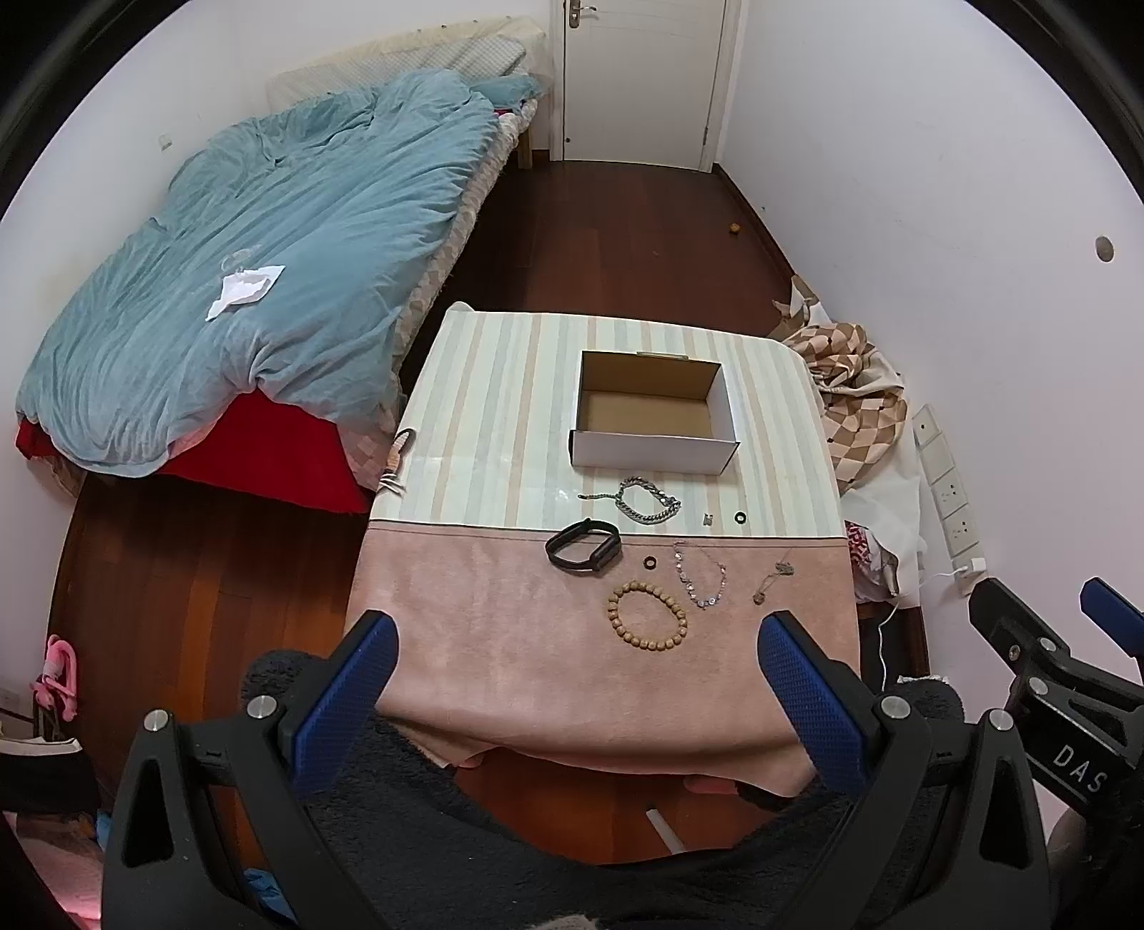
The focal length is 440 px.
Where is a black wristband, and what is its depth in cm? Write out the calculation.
Pixel: (585, 528)
Opposite edges: (575, 524), (594, 572)
Span in pixels = sqrt((594 - 575)^2 + (572 - 524)^2) = 52 px
Real span ≈ 5.5 cm
Distance from the camera = focal length * real span / span in pixels = 440 * 5.5 / 52 = 46.5 cm
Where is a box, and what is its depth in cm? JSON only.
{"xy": [649, 411], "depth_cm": 54.8}
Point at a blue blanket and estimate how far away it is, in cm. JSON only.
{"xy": [339, 189], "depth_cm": 66.3}
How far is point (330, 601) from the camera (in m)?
0.84
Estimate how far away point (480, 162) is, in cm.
88.9
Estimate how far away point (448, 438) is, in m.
0.52
